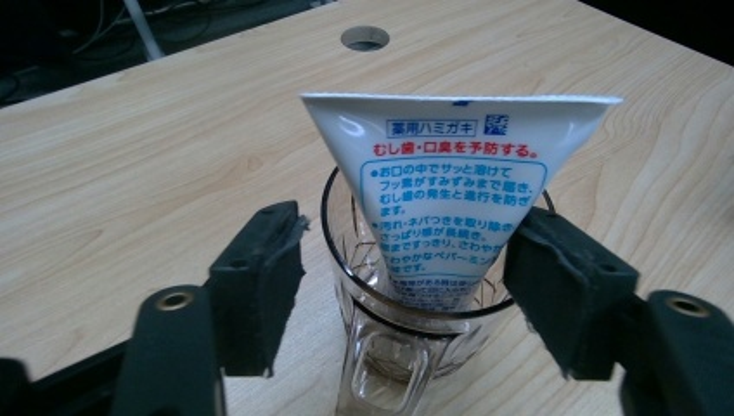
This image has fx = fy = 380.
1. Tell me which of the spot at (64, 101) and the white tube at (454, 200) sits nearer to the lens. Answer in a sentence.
I'd say the white tube at (454, 200).
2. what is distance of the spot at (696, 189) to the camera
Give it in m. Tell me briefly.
Estimated at 0.260 m.
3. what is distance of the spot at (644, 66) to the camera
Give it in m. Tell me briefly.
About 0.351 m from the camera.
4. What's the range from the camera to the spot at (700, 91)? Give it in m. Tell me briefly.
0.329 m, roughly.
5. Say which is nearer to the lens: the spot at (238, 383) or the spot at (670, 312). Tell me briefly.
Closer: the spot at (670, 312)
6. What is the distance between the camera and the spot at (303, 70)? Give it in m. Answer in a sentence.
The depth is 0.344 m.
